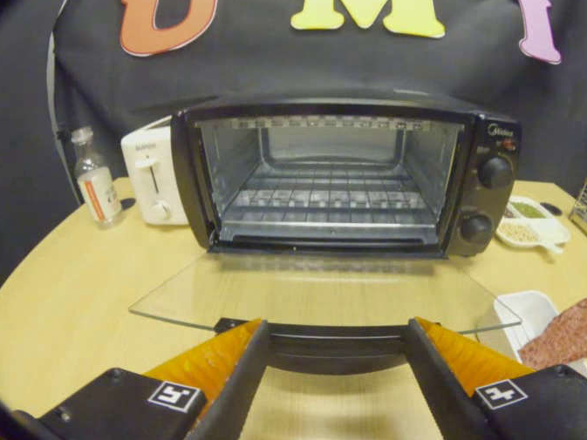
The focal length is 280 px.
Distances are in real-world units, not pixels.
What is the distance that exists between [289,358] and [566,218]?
0.568m

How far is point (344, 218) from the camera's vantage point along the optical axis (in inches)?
12.72

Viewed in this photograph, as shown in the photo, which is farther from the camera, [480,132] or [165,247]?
[165,247]

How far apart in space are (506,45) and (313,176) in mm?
629

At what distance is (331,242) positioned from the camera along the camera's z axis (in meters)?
0.300

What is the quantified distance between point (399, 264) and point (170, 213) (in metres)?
0.324

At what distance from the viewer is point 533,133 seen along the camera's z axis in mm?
508

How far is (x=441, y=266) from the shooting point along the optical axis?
0.296 m

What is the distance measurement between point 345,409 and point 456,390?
0.475ft

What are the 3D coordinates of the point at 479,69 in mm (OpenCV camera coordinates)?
(415, -412, 452)

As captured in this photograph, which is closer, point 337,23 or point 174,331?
point 174,331

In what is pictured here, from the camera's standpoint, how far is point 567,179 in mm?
551

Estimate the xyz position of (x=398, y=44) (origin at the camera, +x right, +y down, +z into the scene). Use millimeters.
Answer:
(208, -441, 462)

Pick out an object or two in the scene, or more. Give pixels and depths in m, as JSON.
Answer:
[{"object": "white tray", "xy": [529, 310], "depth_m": 0.182}, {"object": "door handle", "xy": [334, 344], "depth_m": 0.139}]

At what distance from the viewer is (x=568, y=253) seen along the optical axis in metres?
0.265

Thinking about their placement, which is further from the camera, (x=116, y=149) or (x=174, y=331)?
(x=116, y=149)

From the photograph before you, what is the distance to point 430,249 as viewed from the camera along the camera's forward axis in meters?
0.282

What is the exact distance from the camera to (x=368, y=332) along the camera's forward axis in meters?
0.141
